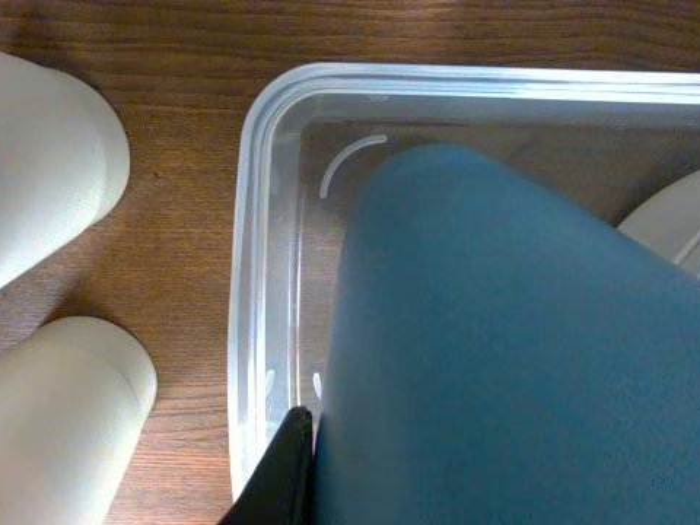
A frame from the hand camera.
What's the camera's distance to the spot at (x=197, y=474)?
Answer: 0.256 m
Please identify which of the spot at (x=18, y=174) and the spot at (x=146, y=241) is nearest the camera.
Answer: The spot at (x=18, y=174)
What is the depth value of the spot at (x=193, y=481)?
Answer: 0.257 m
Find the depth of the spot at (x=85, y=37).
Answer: 0.189 m
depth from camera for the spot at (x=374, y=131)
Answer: 0.207 m
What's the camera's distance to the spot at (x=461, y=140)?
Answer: 0.210 m
